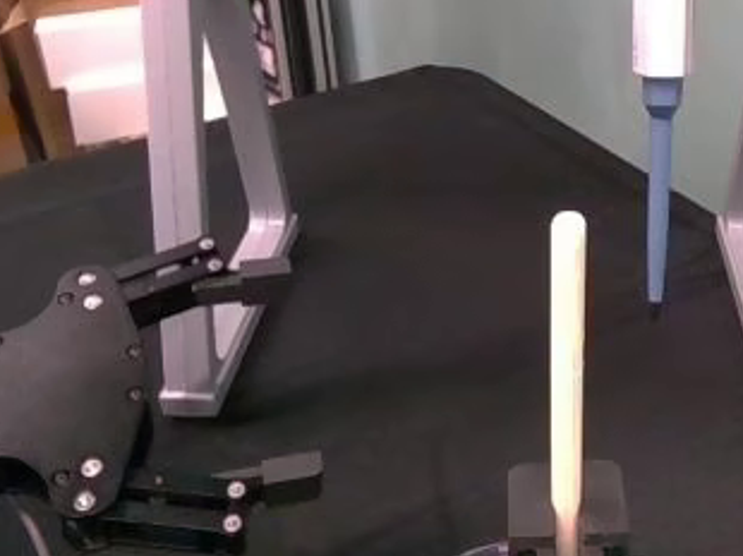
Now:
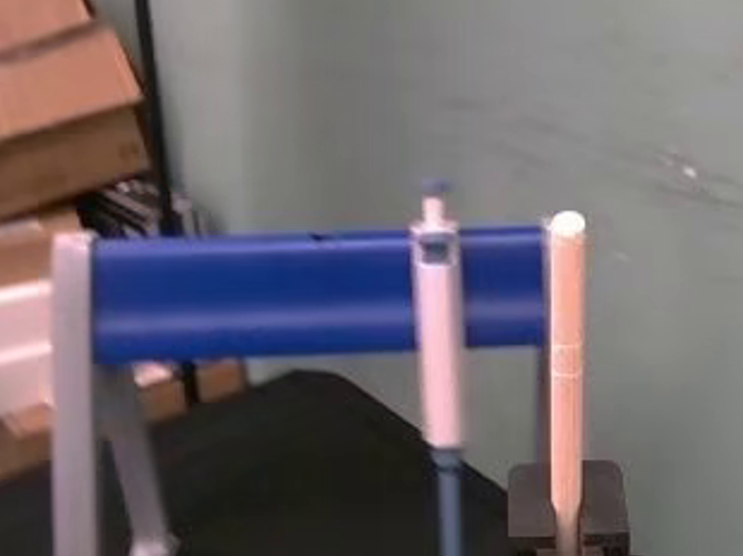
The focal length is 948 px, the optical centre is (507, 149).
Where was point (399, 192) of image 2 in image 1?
out of view
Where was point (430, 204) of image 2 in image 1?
out of view
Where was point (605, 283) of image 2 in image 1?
out of view
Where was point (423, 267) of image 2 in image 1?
out of view
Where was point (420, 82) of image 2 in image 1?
out of view
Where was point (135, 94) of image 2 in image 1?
out of view
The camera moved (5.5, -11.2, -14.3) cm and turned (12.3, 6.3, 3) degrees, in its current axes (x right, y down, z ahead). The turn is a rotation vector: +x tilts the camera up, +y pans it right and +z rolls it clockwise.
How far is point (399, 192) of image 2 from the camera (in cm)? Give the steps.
In image 1: out of view, so can't triangulate
Depth by eye ≈ 129.1 cm
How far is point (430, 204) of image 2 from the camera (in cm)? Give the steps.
In image 1: out of view, so can't triangulate
Depth by eye ≈ 52.8 cm
